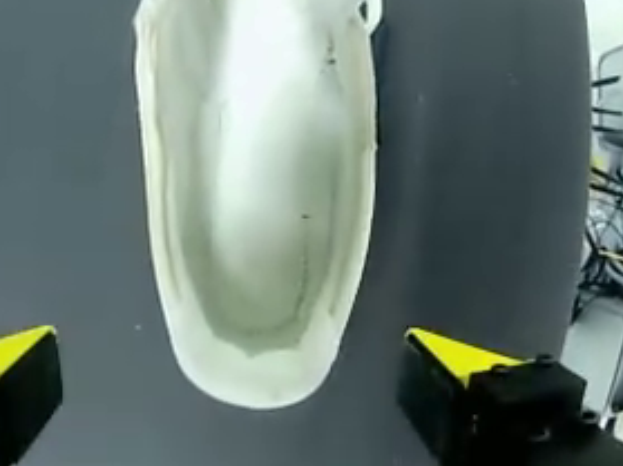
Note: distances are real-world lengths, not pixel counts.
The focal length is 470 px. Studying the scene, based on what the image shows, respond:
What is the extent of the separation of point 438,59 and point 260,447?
23.4cm

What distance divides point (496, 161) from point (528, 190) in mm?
27

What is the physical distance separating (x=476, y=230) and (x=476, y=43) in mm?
103

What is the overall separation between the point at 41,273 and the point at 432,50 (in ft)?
0.81

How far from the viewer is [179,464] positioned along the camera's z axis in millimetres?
245

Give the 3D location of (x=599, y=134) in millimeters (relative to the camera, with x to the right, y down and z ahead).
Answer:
(650, -187, 887)

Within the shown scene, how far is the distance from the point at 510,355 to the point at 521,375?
0.654 feet

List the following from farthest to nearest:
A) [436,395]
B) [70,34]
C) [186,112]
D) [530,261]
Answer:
[530,261] > [70,34] > [186,112] > [436,395]

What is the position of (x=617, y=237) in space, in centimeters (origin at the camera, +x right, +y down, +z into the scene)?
(69.5, 3.5, 89.9)

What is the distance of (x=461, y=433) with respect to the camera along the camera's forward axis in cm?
8.0

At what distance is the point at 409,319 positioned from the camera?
247mm

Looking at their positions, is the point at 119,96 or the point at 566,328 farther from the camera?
the point at 566,328

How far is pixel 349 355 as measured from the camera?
24.6 cm

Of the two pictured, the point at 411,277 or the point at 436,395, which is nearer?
the point at 436,395

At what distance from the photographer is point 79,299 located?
23.0 cm

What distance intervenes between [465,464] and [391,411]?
0.18m

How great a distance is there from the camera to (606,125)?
0.85 m

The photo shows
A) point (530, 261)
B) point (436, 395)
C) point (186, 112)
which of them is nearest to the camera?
point (436, 395)

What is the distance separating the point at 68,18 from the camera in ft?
0.70

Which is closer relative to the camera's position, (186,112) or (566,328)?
(186,112)

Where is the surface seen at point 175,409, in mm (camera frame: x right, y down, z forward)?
(-71, 100, 241)

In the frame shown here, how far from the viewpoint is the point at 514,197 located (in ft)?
0.81

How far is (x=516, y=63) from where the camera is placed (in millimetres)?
241
